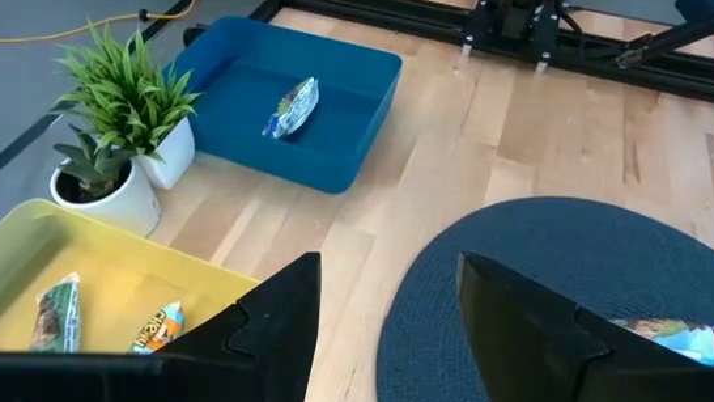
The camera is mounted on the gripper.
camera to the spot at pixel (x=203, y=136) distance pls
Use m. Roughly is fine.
The depth is 0.47 m.
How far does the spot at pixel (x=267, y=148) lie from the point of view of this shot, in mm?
Maybe 443 mm.
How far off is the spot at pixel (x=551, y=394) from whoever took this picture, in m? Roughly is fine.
Roughly 0.07 m from the viewpoint.
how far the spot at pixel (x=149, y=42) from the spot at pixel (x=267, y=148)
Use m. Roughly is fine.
Straight line: 2.05 m.
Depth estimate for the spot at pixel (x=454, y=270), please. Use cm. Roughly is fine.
41 cm from the camera.
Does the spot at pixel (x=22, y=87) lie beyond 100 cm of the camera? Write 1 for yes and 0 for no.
1
